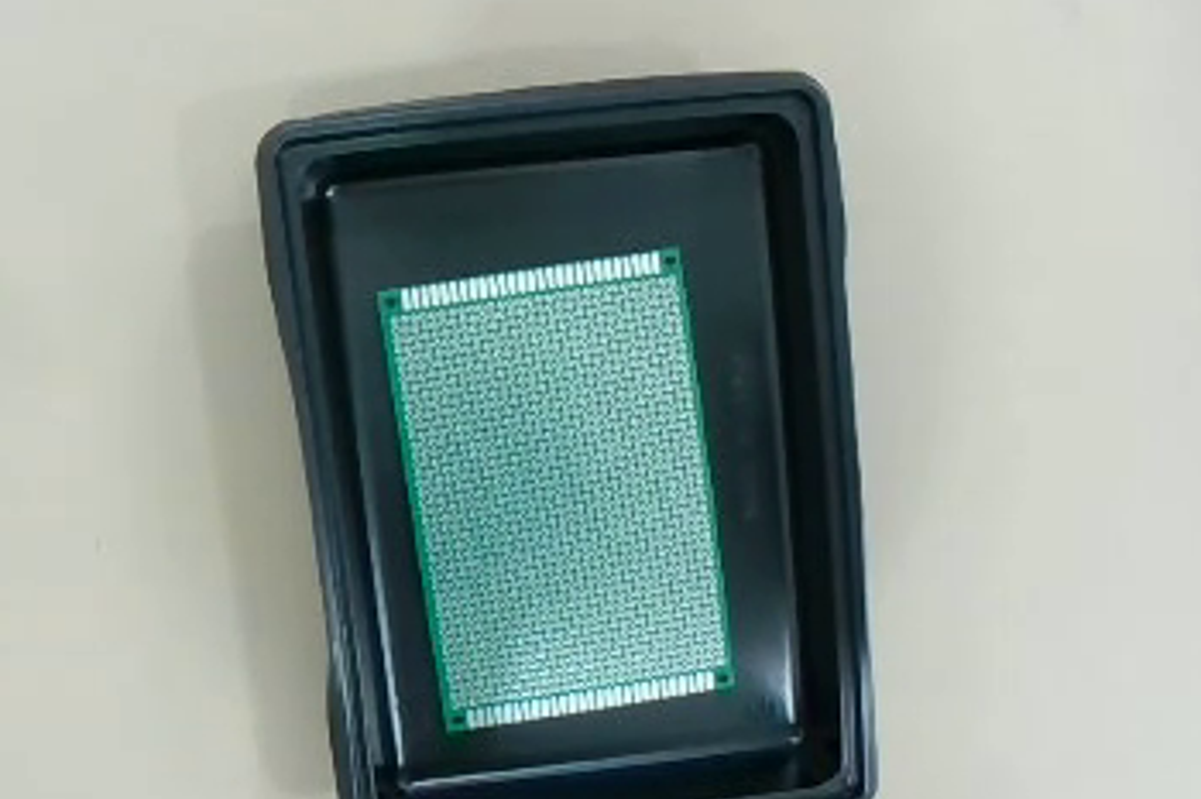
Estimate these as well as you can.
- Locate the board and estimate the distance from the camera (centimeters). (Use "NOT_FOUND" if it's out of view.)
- (557, 495), 32.4 centimetres
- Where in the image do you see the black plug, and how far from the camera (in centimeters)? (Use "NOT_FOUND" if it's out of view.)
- NOT_FOUND
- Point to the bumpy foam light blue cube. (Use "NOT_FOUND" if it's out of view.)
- NOT_FOUND
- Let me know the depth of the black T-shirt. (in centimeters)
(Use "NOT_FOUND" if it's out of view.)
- NOT_FOUND
